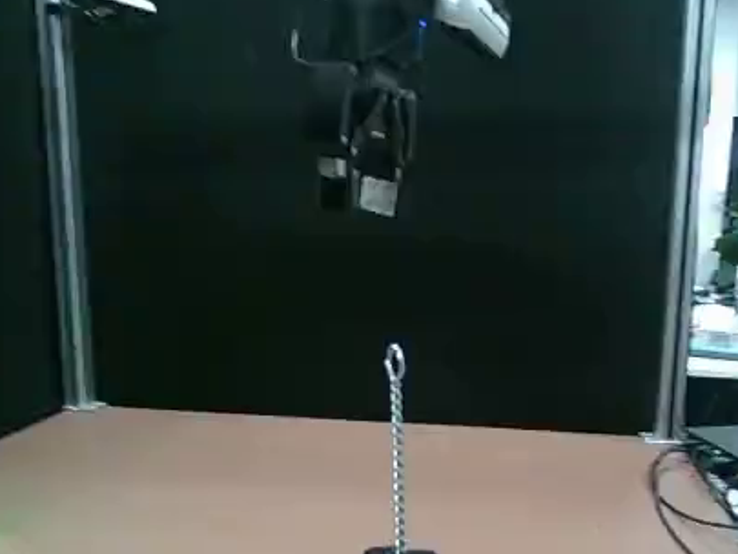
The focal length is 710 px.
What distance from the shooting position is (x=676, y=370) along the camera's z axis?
3.939ft

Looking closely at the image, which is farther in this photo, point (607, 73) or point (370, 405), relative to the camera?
point (370, 405)

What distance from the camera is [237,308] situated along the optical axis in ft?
4.487

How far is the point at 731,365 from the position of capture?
1.842 m

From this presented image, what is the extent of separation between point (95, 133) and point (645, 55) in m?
0.986

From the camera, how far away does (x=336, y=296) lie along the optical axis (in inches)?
52.05

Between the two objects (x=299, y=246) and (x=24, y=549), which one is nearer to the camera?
(x=24, y=549)

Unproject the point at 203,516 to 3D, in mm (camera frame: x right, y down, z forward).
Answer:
(-218, 318, 935)

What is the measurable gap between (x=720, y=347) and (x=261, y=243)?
1443 mm

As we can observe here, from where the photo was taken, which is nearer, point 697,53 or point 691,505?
point 691,505

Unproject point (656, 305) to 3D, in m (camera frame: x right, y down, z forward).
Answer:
(0.507, 0.049, 1.199)

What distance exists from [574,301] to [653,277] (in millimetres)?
141

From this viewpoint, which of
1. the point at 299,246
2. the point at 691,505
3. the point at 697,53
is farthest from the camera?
the point at 299,246

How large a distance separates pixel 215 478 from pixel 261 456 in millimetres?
105

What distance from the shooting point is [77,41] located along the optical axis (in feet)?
4.465

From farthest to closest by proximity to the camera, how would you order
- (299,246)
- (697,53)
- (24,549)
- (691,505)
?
1. (299,246)
2. (697,53)
3. (691,505)
4. (24,549)

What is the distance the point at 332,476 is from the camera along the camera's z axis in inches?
42.34

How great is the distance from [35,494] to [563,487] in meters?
0.763

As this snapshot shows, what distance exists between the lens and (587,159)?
119.7cm

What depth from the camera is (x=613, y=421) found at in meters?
1.237

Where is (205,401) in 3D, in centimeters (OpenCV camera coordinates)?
(-31.9, 24.8, 141.2)

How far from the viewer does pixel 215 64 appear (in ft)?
4.317

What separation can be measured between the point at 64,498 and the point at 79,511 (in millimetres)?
56
